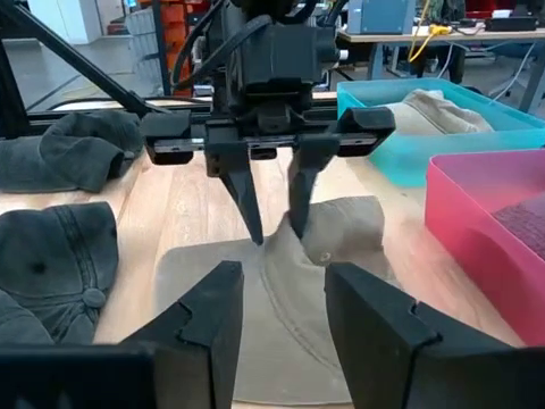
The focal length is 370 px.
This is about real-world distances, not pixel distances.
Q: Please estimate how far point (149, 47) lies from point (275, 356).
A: 102.4 in
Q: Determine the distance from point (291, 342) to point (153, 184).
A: 11.2 in
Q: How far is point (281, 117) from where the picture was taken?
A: 10.1 in
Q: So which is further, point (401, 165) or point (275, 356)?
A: point (401, 165)
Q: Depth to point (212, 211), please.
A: 16.0 in
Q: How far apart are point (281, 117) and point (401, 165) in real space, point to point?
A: 9.2 in
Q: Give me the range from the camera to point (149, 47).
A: 95.7 in
